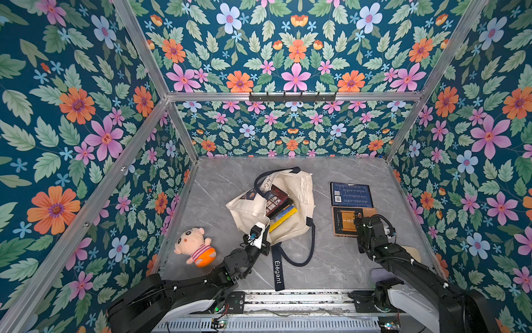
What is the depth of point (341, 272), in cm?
82.4
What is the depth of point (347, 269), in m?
0.83
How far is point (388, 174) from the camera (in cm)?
114.6
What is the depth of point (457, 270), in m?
0.80
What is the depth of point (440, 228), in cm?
88.8
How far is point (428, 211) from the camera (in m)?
0.95
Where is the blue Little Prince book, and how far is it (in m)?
(342, 194), 1.026 m
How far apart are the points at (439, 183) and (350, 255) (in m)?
0.50
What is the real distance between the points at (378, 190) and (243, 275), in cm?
80.6
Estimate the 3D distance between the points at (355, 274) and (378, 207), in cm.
35.8
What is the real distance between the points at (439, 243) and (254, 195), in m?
0.83
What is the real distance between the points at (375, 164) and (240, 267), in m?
0.97
